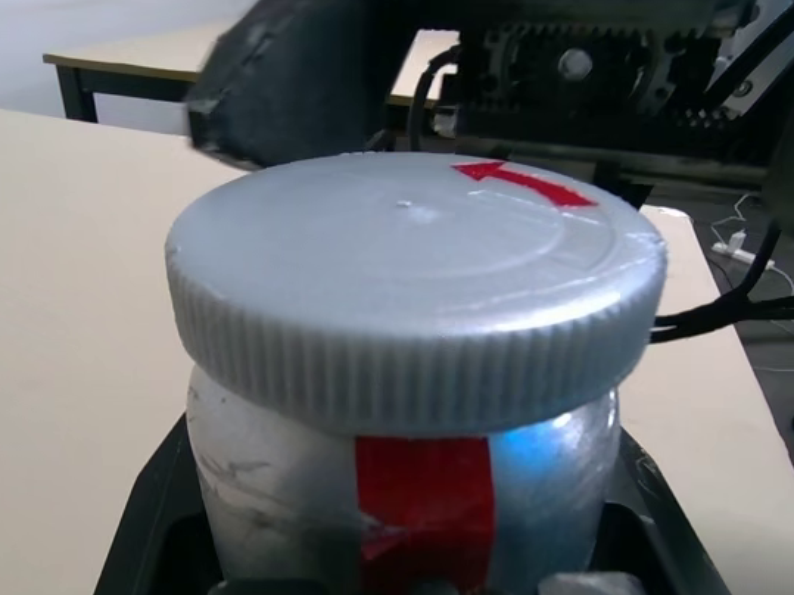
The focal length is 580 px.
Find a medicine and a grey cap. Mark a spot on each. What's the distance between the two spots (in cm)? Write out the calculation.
Medicine: pixel (414, 329), depth: about 5.5 cm
Grey cap: pixel (391, 295), depth: about 5.9 cm
Gap in the image plane: about 0.4 cm
Depth gap = 5.9 - 5.5 = 0.4 cm
Total distance = sqrt(gap in the image plane^2 + depth gap^2) = sqrt(0.4^2 + 0.4^2) = 0.6 cm
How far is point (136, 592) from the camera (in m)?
0.070
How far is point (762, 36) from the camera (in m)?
0.126
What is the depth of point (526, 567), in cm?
7.1
